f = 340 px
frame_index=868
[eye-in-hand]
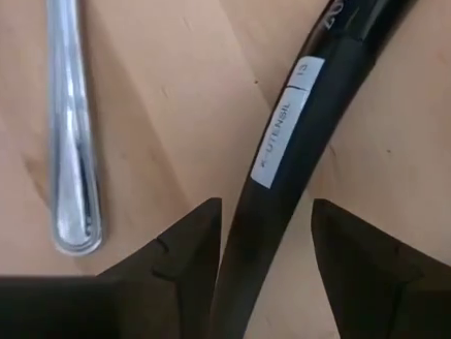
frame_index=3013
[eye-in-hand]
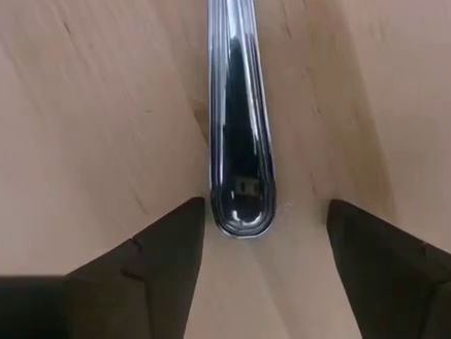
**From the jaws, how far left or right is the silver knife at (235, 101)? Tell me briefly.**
Roughly 0.012 m left.

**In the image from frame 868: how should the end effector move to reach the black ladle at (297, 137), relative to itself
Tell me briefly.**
You'd move 0.006 m right, 0.027 m up and 0.006 m back.

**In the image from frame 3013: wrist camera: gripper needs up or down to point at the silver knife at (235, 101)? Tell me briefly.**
Move the hand up.

